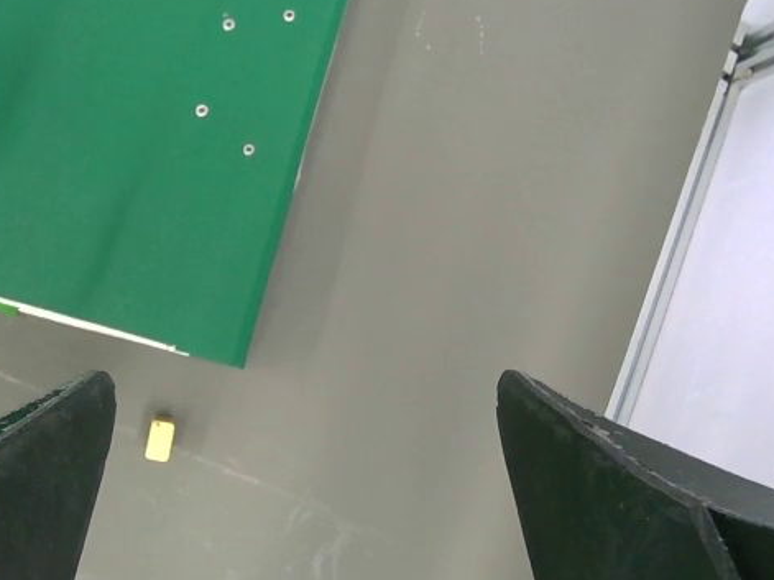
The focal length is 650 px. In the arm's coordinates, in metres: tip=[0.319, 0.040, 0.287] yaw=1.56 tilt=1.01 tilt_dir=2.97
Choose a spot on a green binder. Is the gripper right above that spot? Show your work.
Green binder: pixel (63, 130)
Going straight down, the gripper lands at: (197, 373)
Error right in the image ~ -0.082 m
Error up in the image ~ 0.131 m
Image right, in the arm's axes = (cos(yaw), sin(yaw)) = (cos(1.56), sin(1.56)) = (0.011, 1.000)
Image up, in the arm's axes = (-sin(yaw), cos(yaw)) = (-1.000, 0.011)
Move = error right * image right + error up * image up = -0.082 * (0.011, 1.000) + 0.131 * (-1.000, 0.011) = (-0.132, -0.081) m
Target = tip + move = (0.319, 0.040) + (-0.132, -0.081) = (0.187, -0.041) m
Length of the move = sqrt((-0.132)**2 + (-0.081)**2) = 0.155 m
Lined up (within 0.02 m)? 0.155 >= 0.02, so no
